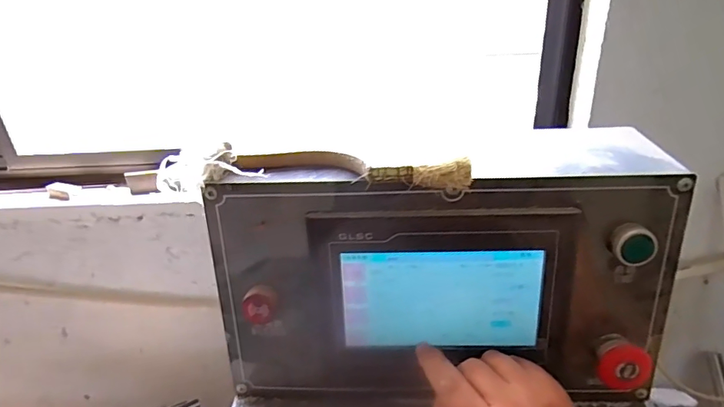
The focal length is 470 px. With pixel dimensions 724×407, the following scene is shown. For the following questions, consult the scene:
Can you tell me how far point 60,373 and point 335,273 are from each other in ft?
3.445

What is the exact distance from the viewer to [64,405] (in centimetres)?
114.1

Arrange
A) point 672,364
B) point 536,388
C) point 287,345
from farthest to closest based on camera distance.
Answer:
point 672,364, point 287,345, point 536,388

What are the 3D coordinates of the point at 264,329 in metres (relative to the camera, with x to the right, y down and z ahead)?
(-0.084, 0.107, 0.401)

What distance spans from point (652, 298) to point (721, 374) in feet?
2.587

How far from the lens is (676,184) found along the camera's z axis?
1.099ft

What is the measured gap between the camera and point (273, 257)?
1.220ft

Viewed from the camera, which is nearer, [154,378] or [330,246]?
[330,246]

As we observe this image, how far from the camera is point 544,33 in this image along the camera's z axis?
74.1 cm

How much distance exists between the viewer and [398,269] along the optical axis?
36.6 cm

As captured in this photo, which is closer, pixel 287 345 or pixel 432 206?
pixel 432 206

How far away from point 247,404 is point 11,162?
775mm

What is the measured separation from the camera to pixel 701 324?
2.989ft

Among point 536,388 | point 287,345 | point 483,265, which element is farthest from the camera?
point 287,345

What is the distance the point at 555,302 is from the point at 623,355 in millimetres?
64

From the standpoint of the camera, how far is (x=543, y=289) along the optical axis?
14.36 inches

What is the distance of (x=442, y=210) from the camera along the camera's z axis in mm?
350

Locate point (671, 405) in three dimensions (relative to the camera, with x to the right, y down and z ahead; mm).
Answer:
(439, 288, 667)

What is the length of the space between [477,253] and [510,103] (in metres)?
0.552

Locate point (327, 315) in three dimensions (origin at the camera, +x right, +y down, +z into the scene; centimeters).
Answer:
(-2.8, 9.2, 38.5)

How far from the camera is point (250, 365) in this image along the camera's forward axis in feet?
1.357

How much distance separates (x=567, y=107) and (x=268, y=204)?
62.7cm

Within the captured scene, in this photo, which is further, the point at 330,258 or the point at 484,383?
the point at 330,258
